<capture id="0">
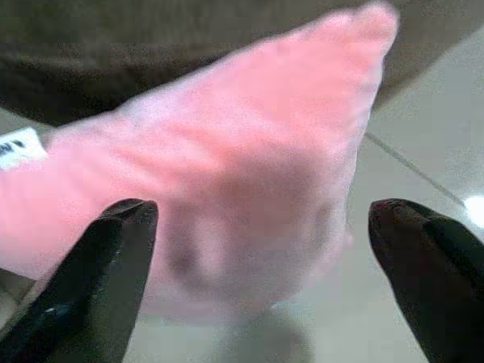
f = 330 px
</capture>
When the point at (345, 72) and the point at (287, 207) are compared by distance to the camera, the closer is the point at (345, 72).
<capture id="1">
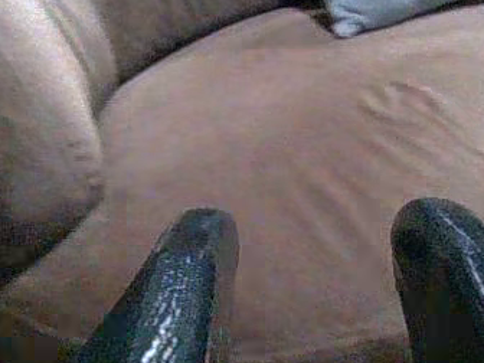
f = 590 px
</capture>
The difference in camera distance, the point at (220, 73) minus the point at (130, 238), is 19.8 cm.
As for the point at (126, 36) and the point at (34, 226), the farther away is the point at (126, 36).
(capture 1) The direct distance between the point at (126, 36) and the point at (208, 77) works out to 12.1 cm.
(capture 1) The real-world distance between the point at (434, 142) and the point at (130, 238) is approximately 25.2 cm.
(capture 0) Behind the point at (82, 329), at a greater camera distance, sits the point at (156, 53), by 11.4 cm.
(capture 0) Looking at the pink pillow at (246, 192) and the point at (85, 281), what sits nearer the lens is the point at (85, 281).
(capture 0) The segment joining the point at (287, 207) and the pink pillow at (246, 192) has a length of 2.7 cm.
